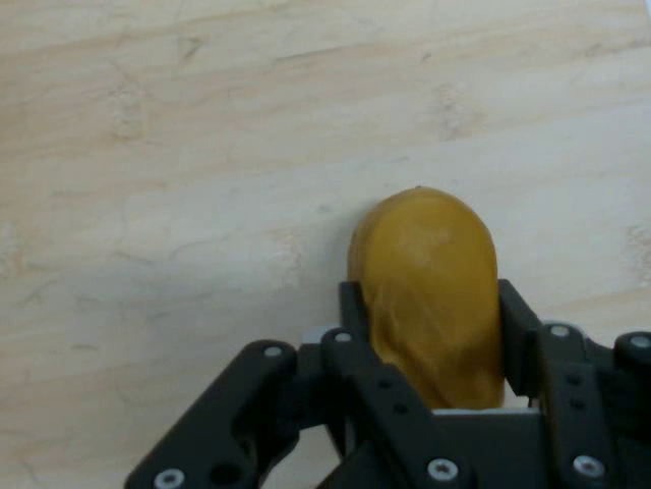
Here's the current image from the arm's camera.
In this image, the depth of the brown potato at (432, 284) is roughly 0.18 meters.
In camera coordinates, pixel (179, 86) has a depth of 0.26 meters.
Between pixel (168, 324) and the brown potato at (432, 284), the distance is 0.11 meters.
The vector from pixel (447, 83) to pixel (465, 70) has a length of 0.01 meters.
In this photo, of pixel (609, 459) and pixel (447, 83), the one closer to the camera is pixel (609, 459).
